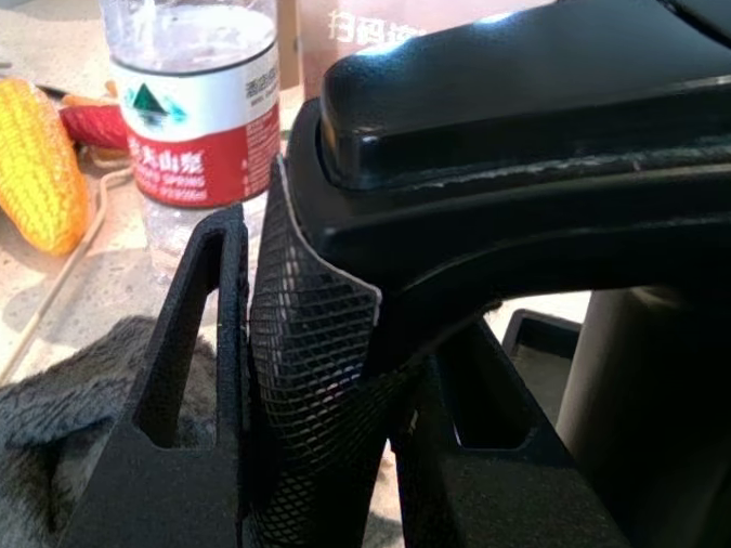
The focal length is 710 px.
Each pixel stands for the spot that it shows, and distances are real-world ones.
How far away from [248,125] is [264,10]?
1.60 inches

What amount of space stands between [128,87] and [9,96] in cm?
17.0

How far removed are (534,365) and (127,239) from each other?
20.3 centimetres

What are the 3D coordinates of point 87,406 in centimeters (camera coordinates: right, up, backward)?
(-7.7, -3.7, -18.5)

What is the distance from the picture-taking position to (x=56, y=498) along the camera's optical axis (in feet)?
0.621

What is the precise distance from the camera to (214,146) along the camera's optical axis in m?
0.254

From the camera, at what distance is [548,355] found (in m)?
0.291

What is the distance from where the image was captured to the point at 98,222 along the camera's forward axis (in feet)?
1.149

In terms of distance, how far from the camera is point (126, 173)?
387 mm

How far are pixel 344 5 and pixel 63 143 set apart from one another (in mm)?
179

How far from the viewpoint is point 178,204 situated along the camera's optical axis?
0.878 ft

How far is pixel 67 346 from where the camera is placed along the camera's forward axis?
293 mm

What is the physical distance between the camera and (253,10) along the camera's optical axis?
0.240 meters

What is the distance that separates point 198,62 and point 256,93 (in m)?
0.026

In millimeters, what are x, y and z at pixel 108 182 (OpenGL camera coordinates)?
(-147, 53, -384)

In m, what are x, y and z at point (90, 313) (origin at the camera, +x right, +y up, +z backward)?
(-0.127, -0.018, -0.308)

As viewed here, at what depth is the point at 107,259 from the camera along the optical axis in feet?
1.106
